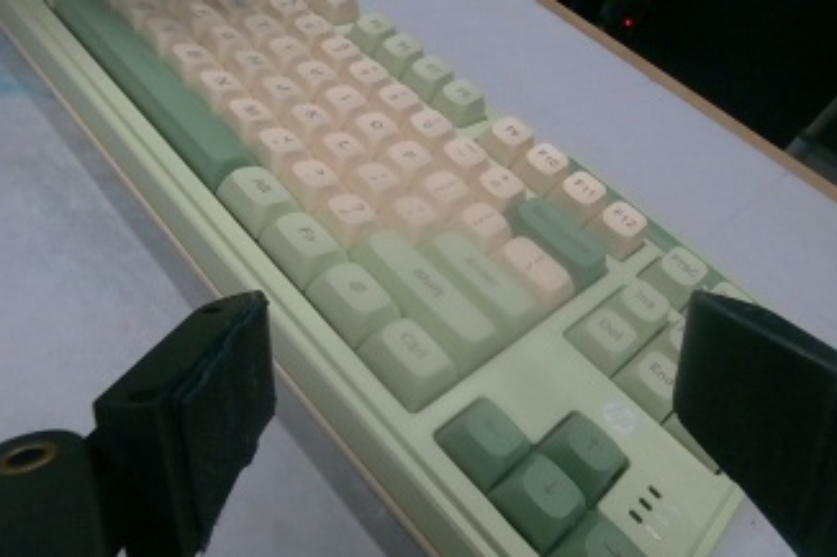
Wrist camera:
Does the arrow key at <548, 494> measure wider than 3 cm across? No.
